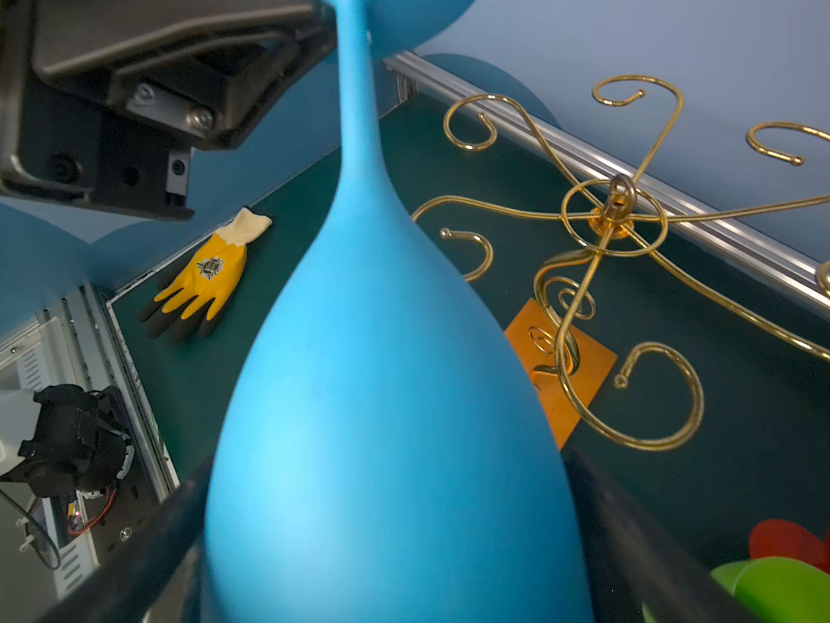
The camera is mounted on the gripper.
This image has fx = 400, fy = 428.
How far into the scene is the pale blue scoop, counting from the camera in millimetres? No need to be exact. roughly 61 mm
